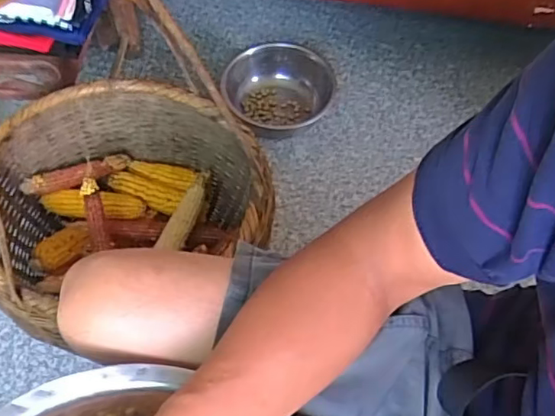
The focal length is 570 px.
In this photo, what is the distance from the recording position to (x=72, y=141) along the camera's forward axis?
89.5 centimetres

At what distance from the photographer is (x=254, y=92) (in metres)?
1.20

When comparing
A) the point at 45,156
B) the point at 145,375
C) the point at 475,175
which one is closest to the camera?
the point at 475,175

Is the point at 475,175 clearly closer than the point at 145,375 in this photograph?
Yes

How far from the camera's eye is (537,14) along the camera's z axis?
3.644ft

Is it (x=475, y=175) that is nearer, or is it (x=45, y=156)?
(x=475, y=175)

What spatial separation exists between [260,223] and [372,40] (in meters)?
0.76

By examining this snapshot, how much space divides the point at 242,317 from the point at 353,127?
83.7 cm

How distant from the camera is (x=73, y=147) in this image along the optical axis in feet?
2.97

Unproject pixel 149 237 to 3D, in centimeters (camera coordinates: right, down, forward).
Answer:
(-20.7, 4.8, 89.1)

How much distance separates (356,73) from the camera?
126.0 centimetres

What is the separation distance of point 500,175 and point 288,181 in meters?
0.81

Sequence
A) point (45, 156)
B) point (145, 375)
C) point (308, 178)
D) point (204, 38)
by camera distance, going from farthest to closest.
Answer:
point (204, 38) > point (308, 178) > point (45, 156) > point (145, 375)

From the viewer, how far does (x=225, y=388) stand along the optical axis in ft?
1.23

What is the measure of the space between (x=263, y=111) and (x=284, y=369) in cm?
87.0

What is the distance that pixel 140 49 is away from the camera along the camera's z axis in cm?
122.1

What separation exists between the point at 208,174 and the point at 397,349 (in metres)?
0.54

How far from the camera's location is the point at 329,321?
1.294 ft

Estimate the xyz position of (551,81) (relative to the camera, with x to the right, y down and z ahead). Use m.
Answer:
(0.128, -0.060, 0.282)

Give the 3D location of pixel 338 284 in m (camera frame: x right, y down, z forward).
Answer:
(0.041, 0.053, 0.397)

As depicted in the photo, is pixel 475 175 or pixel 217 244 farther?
pixel 217 244

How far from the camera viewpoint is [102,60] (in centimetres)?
124.2

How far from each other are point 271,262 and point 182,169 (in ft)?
1.59
